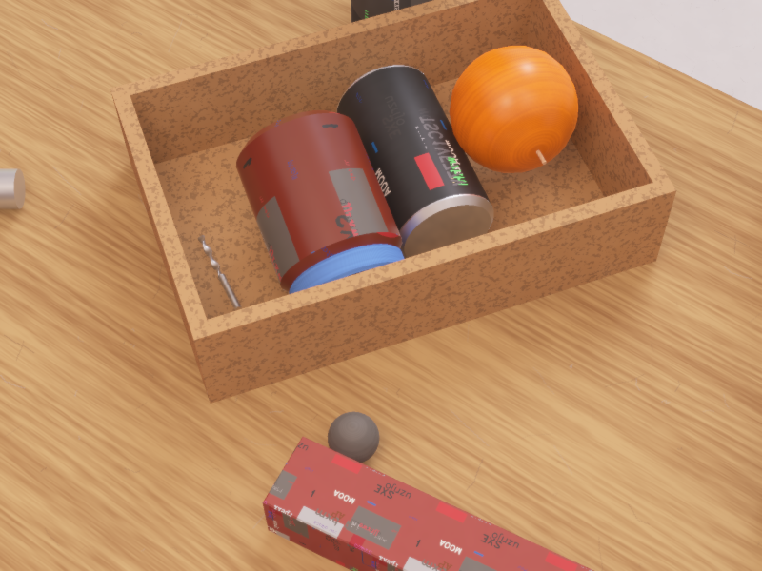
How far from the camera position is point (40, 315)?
0.833 metres

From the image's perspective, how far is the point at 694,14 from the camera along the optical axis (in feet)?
6.555

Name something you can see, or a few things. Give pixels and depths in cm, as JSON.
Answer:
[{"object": "jar", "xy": [317, 200], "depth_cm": 76.6}, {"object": "can", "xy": [416, 159], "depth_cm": 81.1}]

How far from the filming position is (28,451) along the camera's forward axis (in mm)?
781

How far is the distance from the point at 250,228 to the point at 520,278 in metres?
0.184

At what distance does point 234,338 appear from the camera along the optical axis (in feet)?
2.452

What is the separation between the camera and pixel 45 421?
792 mm

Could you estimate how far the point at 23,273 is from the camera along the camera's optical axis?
85.1 centimetres

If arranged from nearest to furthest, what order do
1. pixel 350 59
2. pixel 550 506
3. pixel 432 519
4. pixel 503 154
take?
pixel 432 519 → pixel 550 506 → pixel 503 154 → pixel 350 59

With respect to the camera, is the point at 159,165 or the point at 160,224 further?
the point at 159,165

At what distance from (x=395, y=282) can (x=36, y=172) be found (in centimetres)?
28.9

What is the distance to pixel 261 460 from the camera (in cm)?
77.6

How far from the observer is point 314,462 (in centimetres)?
73.0

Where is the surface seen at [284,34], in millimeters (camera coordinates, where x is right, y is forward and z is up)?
(-71, 964, 184)

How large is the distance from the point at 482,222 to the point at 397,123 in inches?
3.24

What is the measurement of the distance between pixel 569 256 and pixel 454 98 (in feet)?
0.400

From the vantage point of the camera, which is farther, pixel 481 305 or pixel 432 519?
pixel 481 305

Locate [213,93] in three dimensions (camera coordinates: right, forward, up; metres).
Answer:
(-0.110, 0.860, 0.126)
